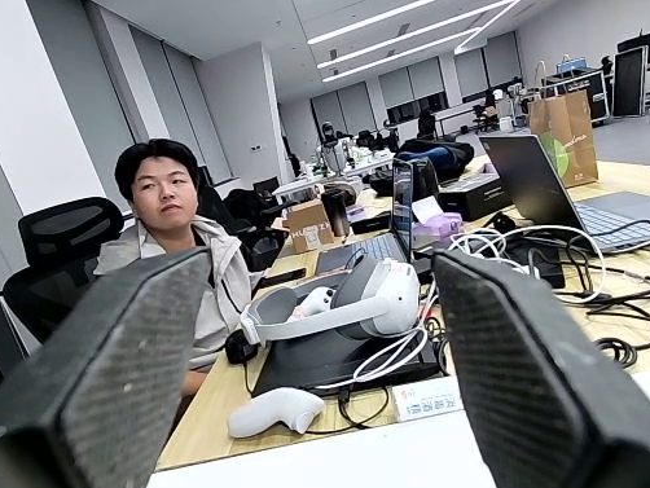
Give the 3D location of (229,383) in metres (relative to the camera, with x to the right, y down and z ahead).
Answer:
(-0.165, 0.241, 0.672)

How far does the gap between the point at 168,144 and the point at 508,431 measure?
107.7 centimetres

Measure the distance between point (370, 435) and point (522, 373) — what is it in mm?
430

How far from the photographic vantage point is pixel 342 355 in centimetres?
59.0

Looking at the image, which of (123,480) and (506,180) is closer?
(123,480)

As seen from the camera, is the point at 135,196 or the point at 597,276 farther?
the point at 135,196

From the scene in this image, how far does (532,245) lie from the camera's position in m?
0.776

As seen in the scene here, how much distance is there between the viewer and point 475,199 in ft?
3.883

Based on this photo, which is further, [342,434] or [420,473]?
[342,434]

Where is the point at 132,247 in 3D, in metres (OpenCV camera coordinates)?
(-0.482, 0.010, 0.980)

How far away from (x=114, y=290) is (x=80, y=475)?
2.9 cm

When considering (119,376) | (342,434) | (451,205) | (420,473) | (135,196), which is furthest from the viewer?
(451,205)

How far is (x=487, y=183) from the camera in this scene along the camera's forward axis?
1199 millimetres

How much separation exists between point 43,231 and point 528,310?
4.585 ft

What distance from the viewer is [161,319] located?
7.4 cm

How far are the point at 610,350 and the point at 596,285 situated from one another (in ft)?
0.652

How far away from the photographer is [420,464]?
0.388 metres

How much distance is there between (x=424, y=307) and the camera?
654mm

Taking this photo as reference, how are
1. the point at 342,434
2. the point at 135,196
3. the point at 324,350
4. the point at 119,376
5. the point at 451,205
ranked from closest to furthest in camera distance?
the point at 119,376 < the point at 342,434 < the point at 324,350 < the point at 135,196 < the point at 451,205

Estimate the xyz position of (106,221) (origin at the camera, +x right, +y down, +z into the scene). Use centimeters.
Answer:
(-73.4, -7.4, 131.8)

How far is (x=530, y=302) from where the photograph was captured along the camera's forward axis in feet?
0.218

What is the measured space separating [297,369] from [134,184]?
676 mm

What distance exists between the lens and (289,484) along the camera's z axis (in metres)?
0.411
